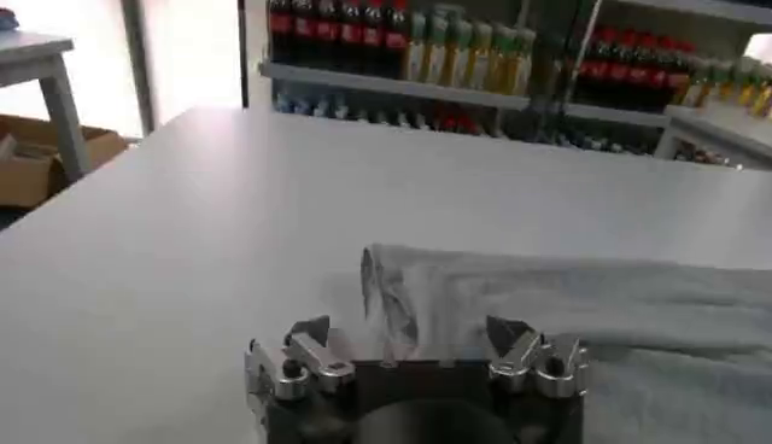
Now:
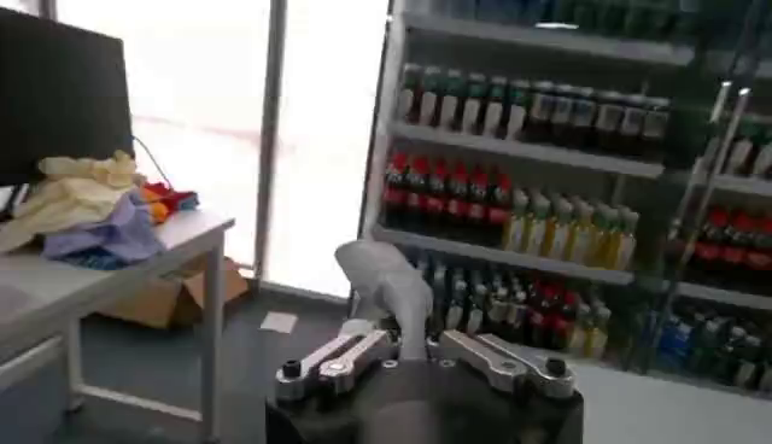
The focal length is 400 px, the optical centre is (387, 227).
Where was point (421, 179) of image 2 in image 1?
[309, 2]
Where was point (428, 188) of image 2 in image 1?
[317, 12]
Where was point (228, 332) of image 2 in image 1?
hidden
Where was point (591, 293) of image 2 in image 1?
[492, 124]
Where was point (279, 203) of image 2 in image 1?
[158, 59]
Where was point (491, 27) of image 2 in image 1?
out of view
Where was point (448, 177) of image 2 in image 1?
[338, 0]
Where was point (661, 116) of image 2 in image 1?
out of view
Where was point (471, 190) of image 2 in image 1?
[364, 12]
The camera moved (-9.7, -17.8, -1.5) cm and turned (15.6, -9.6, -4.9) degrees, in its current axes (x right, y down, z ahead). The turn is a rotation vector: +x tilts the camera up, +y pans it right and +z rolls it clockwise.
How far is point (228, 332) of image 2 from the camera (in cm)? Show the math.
Same point in image 1: hidden, so can't triangulate
Depth ≈ 184.3 cm
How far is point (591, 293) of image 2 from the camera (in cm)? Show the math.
Same point in image 1: (492, 124)
Lens distortion: small
Without the rotation = (492, 124) rotated by (-15.6, 9.6, 4.9) degrees = (568, 245)
Disparity in y = 245 − 293 = -48 px
Pixels from centre = 245 − 227 = 18 px
Depth = (focal length × move down − pixels from centre × move ahead) / disparity = (400 × (-17.8) − 18 × (-1.5)) / (-48) = (-7120 − (-27)) / (-48) = -7093 / (-48) = 147.8 cm
